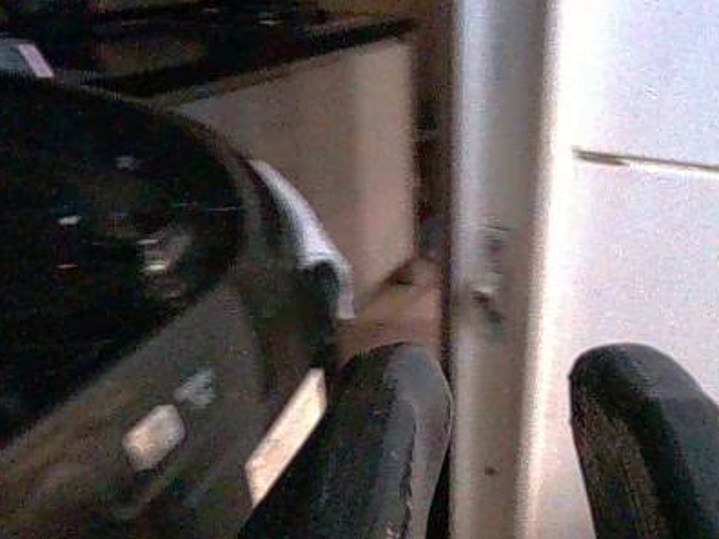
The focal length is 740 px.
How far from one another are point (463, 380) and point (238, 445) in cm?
20.0

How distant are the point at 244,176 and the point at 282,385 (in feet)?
0.290

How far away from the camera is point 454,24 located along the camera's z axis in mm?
342

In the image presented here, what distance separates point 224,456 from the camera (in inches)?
9.55

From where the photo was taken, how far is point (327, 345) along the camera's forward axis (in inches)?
11.79

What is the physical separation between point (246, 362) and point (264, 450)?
35mm

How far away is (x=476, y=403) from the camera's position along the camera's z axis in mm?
424

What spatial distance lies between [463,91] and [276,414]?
0.594 feet

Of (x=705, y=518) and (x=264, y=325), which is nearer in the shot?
(x=705, y=518)

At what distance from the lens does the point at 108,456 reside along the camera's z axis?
0.201m

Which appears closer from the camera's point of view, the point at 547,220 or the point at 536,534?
the point at 547,220

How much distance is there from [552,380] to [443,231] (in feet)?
0.333

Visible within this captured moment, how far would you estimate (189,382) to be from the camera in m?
0.227

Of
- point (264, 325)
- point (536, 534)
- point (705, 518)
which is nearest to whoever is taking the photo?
point (705, 518)

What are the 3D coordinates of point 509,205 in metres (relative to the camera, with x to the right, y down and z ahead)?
(0.074, -0.031, 0.359)

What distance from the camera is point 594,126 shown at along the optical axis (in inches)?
12.87

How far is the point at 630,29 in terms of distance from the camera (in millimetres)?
303

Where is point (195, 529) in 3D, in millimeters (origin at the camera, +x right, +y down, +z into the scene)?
(-51, 81, 233)

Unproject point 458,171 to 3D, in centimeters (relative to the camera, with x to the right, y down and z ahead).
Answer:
(5.1, -5.0, 37.5)

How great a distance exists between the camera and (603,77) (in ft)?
1.036

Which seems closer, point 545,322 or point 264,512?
point 264,512

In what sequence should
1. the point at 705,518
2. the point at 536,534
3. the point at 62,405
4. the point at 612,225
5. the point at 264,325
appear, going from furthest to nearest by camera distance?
1. the point at 536,534
2. the point at 612,225
3. the point at 264,325
4. the point at 62,405
5. the point at 705,518

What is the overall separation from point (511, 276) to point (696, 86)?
0.417 feet
